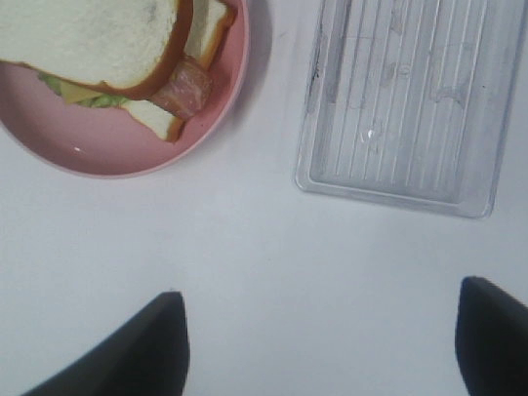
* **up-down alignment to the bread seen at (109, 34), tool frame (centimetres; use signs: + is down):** -5.5
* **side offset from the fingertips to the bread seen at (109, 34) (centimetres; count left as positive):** 12.5
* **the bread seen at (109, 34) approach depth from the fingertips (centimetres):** 23.1
